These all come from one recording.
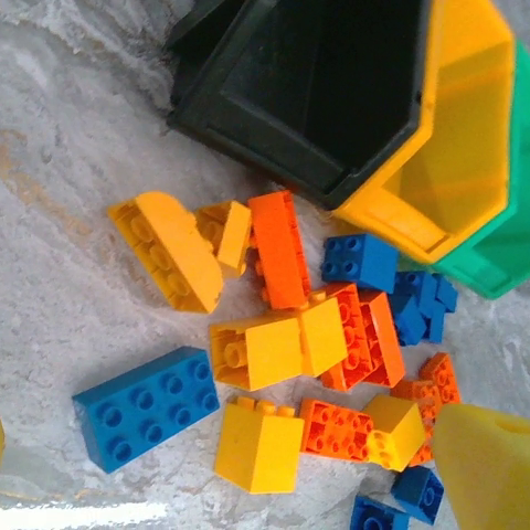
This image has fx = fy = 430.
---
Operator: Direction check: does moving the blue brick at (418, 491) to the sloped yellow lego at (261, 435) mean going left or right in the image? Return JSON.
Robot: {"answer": "left"}
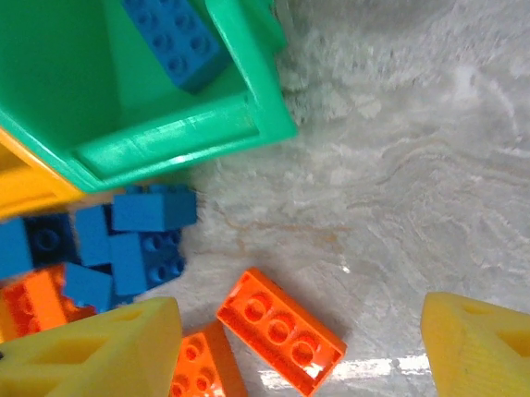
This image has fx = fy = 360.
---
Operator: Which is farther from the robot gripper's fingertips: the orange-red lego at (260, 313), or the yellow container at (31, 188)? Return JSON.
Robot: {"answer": "yellow container"}
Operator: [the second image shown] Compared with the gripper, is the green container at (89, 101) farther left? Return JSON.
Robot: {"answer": true}
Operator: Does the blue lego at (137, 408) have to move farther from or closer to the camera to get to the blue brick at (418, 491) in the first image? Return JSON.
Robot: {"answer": "farther"}
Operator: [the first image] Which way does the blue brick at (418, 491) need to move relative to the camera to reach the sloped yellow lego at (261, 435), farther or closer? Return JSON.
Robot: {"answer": "closer"}
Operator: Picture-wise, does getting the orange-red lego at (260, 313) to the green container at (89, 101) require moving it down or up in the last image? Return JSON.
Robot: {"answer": "up"}
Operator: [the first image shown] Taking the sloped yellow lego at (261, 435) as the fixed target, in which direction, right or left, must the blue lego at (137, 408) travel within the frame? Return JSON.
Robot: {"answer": "right"}
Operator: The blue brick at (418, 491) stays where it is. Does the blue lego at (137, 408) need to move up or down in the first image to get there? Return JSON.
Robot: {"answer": "down"}
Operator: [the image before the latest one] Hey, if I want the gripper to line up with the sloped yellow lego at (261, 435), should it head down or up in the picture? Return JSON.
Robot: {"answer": "down"}
